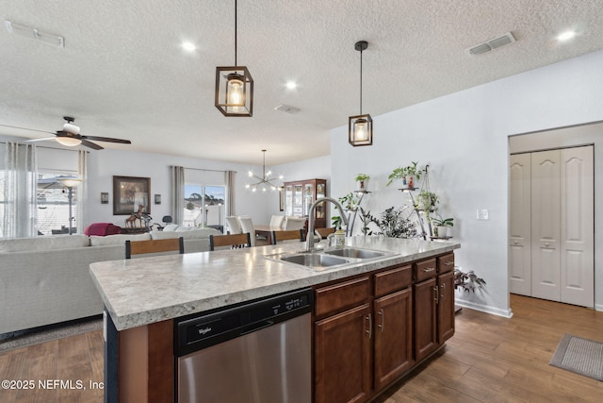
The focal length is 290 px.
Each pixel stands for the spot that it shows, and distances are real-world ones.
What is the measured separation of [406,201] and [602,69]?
2.28m

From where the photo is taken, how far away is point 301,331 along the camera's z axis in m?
1.33

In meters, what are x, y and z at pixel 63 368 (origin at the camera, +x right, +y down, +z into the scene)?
(-1.81, 1.27, 2.20)

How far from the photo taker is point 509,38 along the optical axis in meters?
2.45

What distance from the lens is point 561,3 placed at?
2035 millimetres

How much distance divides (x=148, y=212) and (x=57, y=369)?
5666 millimetres

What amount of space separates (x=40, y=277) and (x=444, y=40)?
4.31 meters

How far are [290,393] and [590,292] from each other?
13.2 feet

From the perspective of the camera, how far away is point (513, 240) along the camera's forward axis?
13.1 feet

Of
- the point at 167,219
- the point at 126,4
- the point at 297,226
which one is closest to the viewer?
the point at 126,4

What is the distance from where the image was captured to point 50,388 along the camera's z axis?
199 cm

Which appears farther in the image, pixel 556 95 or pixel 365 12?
pixel 556 95

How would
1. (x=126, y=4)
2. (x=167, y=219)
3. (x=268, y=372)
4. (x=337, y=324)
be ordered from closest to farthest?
(x=268, y=372)
(x=337, y=324)
(x=126, y=4)
(x=167, y=219)

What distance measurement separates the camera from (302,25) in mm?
2314

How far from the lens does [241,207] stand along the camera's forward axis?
9.16m

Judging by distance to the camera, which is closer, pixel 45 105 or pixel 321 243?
pixel 321 243

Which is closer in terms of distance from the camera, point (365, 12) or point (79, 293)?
point (365, 12)

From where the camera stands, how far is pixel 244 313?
113 cm

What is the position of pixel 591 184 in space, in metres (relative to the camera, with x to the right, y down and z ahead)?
(3.42, -0.20, 3.41)

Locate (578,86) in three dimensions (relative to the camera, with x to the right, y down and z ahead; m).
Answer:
(2.68, -1.11, 2.79)

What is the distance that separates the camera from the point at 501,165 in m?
3.25

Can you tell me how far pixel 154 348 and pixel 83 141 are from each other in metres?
4.61

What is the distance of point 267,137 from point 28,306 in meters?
4.26
